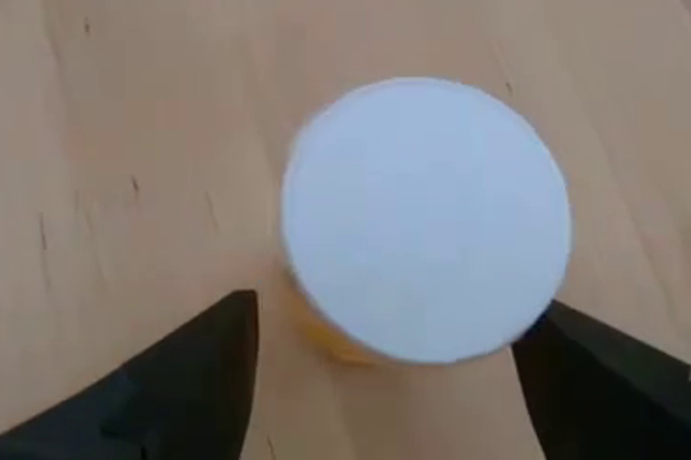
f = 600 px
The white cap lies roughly 3.0 cm from the fingertips.
